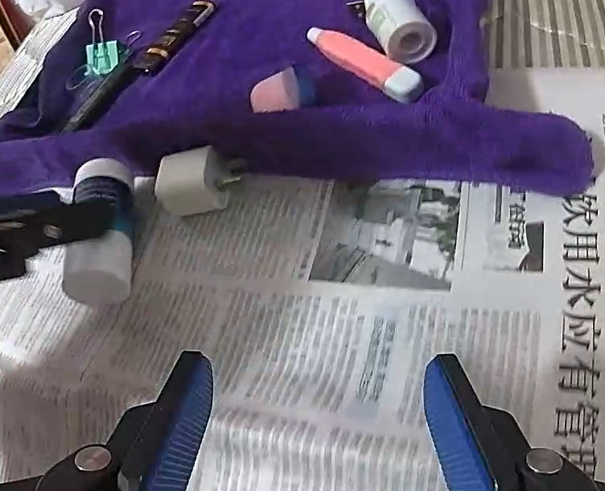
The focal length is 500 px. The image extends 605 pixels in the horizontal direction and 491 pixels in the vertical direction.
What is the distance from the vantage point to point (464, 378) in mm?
106

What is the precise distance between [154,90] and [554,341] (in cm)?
28.7

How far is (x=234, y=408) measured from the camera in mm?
187

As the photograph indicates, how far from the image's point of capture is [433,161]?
20.2 cm

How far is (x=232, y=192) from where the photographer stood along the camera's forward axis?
25.1 centimetres

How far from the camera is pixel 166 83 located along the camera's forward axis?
0.318 m

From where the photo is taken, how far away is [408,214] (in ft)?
0.689

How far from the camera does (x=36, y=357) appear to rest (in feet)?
0.791

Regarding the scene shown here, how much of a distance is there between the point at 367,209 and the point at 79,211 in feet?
0.428

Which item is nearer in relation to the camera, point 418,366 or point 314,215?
point 418,366

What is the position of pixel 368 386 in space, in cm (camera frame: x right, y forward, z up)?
(2.4, 17.7, -5.2)

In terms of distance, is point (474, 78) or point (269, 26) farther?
point (269, 26)

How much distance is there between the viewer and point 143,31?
1.232 ft

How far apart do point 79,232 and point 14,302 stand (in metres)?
0.112

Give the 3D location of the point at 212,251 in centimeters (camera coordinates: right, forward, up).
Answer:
(-4.3, 23.7, -0.3)

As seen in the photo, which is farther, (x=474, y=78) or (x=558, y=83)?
(x=558, y=83)

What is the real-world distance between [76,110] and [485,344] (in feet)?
1.099

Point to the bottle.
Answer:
[99, 268]
